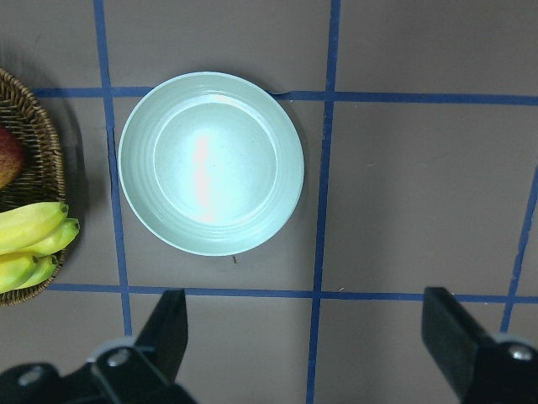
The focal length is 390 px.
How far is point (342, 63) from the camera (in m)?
0.406
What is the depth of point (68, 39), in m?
0.404
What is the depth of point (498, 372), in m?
0.091
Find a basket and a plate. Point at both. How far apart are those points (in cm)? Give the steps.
Basket: at (39, 183), depth ≈ 43.8 cm
Plate: at (210, 160), depth ≈ 43.2 cm
Gap across the image ≈ 19.3 cm
Depth gap = 43.8 − 43.2 = 0.6 cm
Distance = √(gap across the image² + depth gap²) = √(19.3² + 0.6²) = 19.3 cm
